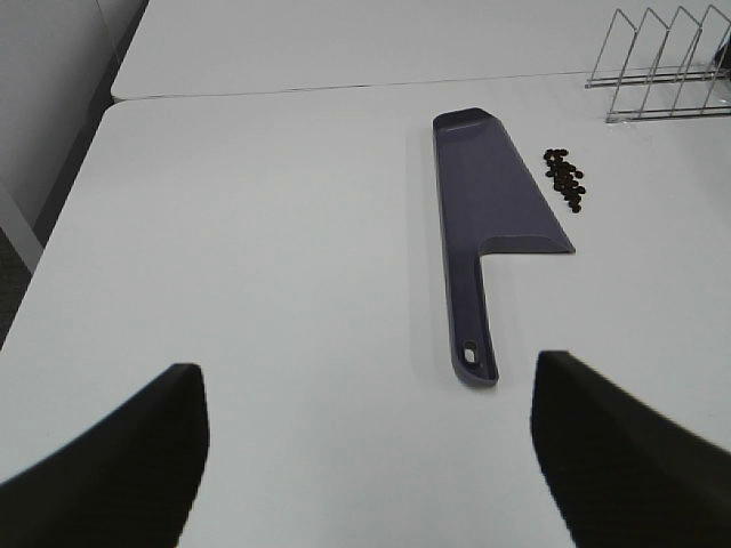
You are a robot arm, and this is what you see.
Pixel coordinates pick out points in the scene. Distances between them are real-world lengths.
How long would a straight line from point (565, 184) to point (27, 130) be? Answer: 541 mm
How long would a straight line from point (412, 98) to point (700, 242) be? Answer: 316 mm
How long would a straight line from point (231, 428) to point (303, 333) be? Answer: 84 mm
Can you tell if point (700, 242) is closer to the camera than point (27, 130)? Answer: yep
